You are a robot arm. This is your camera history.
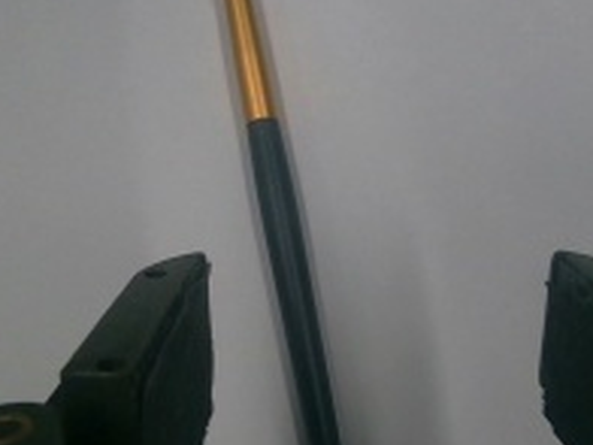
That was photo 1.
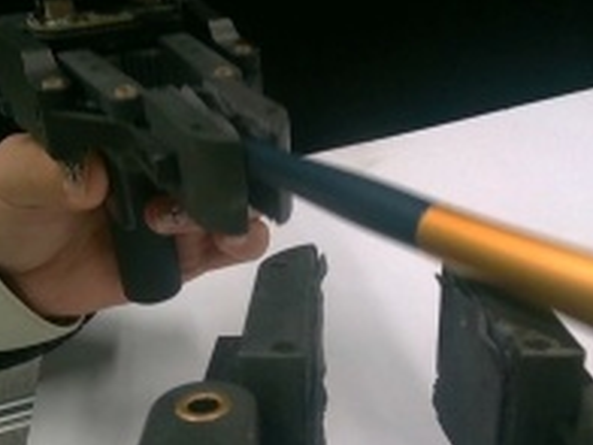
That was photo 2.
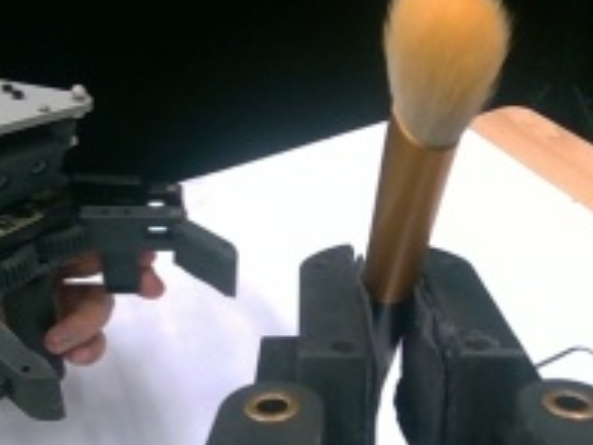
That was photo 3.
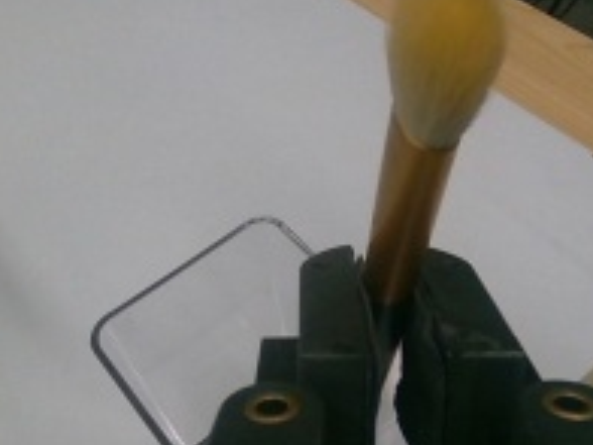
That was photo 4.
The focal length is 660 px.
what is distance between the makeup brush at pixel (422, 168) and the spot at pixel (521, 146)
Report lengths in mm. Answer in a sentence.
distance from the makeup brush at pixel (422, 168) to the spot at pixel (521, 146) is roughly 283 millimeters

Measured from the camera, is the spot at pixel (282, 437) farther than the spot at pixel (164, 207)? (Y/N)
N

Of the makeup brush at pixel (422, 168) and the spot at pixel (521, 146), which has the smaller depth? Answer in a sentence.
Between the makeup brush at pixel (422, 168) and the spot at pixel (521, 146), the lens is nearest to the makeup brush at pixel (422, 168).

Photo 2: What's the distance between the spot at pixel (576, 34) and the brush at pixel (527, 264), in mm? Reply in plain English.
Straight-line distance, the spot at pixel (576, 34) to the brush at pixel (527, 264): 1103 millimeters.

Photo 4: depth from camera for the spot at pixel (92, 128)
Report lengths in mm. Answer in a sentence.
The spot at pixel (92, 128) sits 373 millimeters from the camera.

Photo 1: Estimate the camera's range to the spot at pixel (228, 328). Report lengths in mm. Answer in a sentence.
From the lens, the spot at pixel (228, 328) is about 143 millimeters away.

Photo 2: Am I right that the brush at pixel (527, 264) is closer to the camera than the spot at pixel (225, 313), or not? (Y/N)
Y

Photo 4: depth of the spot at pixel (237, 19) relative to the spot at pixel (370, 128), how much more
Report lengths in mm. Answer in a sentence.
The camera's distance to the spot at pixel (237, 19) is greater than its distance to the spot at pixel (370, 128) by 69 millimeters.

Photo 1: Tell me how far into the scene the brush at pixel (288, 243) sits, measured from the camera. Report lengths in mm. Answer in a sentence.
The distance between the camera and the brush at pixel (288, 243) comes out to 144 millimeters.

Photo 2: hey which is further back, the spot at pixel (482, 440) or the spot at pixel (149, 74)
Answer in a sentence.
For the spot at pixel (482, 440) versus the spot at pixel (149, 74), the deeper object is the spot at pixel (149, 74).

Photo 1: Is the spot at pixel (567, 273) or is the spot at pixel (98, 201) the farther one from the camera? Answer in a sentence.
Looking at the spot at pixel (567, 273) and the spot at pixel (98, 201), the one further back is the spot at pixel (98, 201).

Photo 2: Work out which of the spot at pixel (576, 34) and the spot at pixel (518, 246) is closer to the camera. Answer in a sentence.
In the depth comparison of the spot at pixel (576, 34) and the spot at pixel (518, 246), the closer one is the spot at pixel (518, 246).

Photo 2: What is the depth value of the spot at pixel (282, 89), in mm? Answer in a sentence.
From the lens, the spot at pixel (282, 89) is about 883 millimeters away.

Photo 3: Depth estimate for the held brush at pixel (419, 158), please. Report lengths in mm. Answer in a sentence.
The camera is separated from the held brush at pixel (419, 158) by 78 millimeters.

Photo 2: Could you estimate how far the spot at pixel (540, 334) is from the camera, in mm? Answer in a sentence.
The scene depth at the spot at pixel (540, 334) is 69 millimeters.

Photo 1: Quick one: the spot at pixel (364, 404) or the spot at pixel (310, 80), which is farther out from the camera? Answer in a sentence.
Between the spot at pixel (310, 80) and the spot at pixel (364, 404), the one lying at greater depth is the spot at pixel (310, 80).

